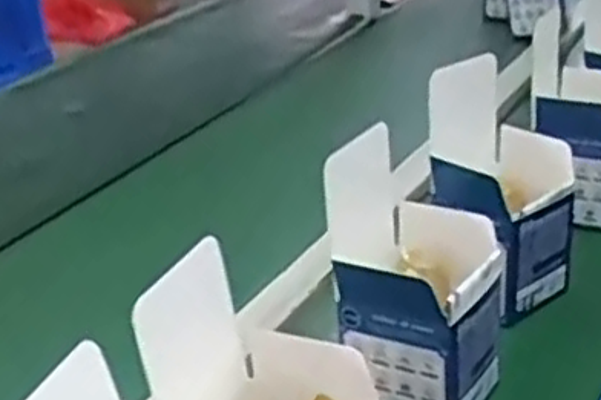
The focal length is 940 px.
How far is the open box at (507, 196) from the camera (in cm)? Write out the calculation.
Opposite edges: (439, 69), (567, 288)
Real size ~ 19.8 cm
Apparent size = sqrt((567 - 439)**2 + (288 - 69)**2) = 254 px
Distance from the camera = focal length * real size / apparent size = 940 * 19.8 / 254 = 73.3 cm
